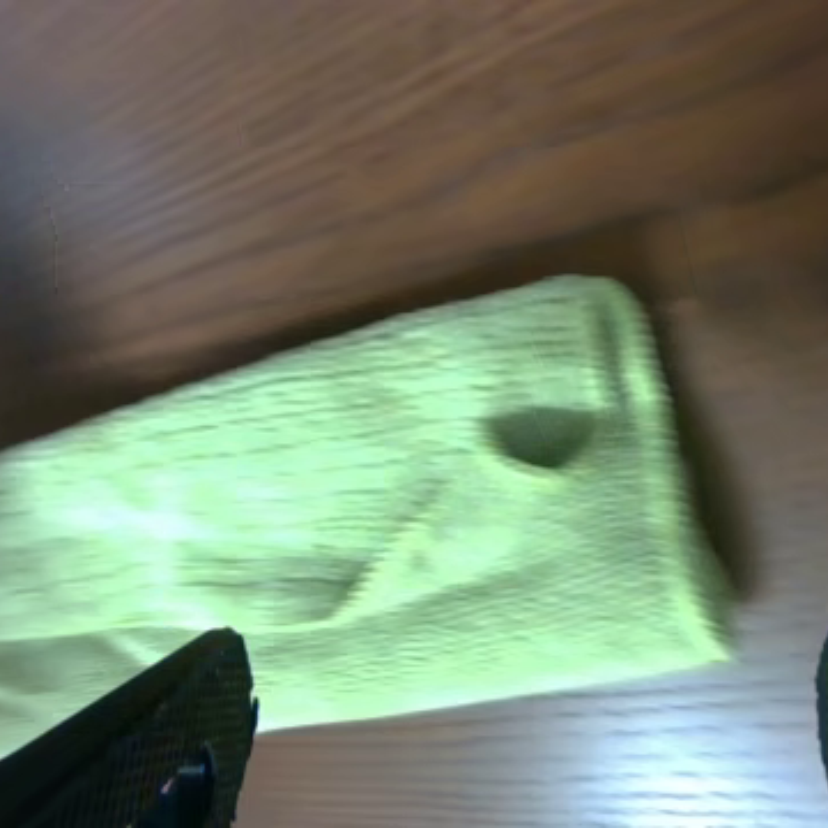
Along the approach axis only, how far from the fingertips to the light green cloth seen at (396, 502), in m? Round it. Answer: 0.09 metres
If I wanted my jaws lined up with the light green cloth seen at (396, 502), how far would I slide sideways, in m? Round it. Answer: 0.03 metres to the left
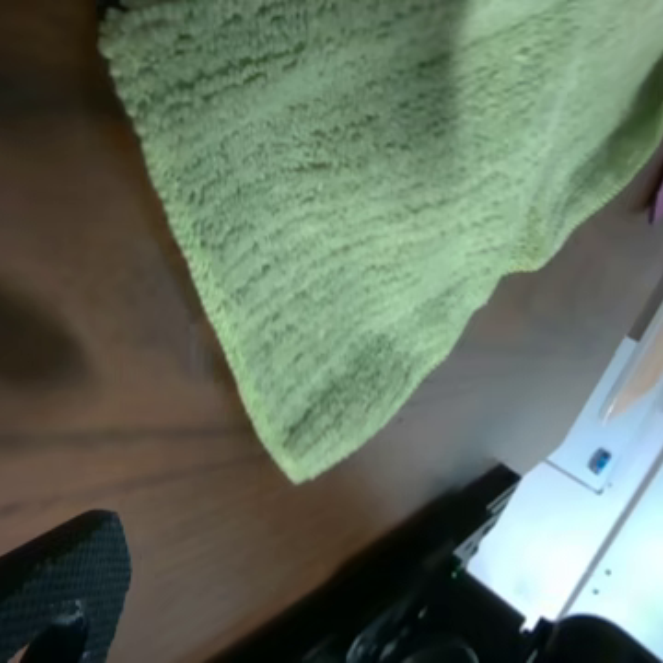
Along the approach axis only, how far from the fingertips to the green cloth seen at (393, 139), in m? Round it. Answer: 0.08 metres
